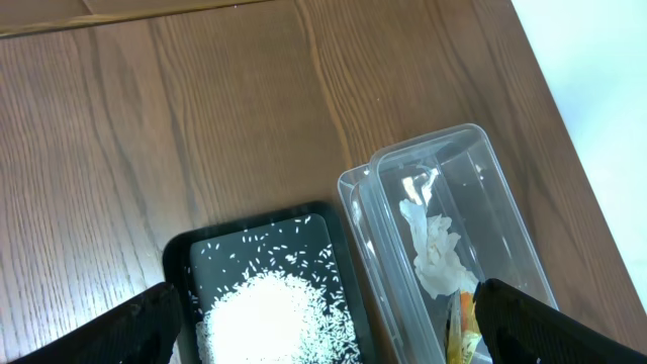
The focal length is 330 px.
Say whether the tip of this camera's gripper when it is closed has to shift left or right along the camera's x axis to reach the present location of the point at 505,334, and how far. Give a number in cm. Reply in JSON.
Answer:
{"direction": "right", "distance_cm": 4.4}

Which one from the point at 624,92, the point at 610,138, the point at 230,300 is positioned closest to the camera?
the point at 230,300

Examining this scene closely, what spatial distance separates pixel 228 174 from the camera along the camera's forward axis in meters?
0.390

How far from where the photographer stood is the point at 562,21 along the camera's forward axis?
1.535 ft

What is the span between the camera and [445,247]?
0.385 metres

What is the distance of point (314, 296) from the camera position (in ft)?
1.237

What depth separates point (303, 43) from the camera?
444 mm

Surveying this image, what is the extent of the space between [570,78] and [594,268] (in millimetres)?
278

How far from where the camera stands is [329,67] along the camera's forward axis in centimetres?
44.4

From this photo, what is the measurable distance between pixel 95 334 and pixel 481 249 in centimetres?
41.6

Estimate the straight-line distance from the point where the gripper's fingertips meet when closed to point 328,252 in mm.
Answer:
299

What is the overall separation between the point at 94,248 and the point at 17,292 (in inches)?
3.08

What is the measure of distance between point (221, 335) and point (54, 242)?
0.203 meters

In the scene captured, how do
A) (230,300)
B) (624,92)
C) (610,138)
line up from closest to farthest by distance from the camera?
1. (230,300)
2. (624,92)
3. (610,138)

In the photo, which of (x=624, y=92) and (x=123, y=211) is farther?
(x=624, y=92)

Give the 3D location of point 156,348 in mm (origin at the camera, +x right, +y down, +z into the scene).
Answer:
(-43, 42, 82)

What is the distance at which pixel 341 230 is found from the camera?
39.7cm

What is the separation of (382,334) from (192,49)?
42.0cm

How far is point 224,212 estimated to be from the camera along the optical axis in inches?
14.98

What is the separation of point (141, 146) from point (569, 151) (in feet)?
1.961

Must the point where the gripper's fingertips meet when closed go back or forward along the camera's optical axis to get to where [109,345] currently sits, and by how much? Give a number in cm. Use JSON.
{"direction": "back", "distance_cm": 3.1}

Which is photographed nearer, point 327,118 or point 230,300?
point 230,300

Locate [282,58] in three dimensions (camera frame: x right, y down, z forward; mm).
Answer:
(-57, -165, 434)

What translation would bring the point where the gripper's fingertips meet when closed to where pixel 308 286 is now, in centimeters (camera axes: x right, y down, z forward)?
(-1.9, 8.6, 28.3)

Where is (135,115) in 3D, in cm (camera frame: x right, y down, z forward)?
(-22.4, -7.9, 38.4)

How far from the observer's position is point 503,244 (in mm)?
361

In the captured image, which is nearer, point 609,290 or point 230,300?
point 230,300
